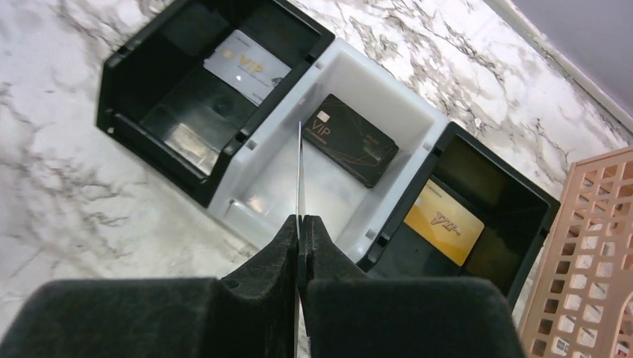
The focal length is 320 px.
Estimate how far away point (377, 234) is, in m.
0.241
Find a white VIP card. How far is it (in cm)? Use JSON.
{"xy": [240, 63], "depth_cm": 33.4}
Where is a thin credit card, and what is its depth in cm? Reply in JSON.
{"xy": [438, 218], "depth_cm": 32.8}
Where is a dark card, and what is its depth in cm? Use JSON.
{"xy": [348, 138], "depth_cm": 32.8}
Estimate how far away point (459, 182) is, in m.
0.321
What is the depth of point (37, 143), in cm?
29.1
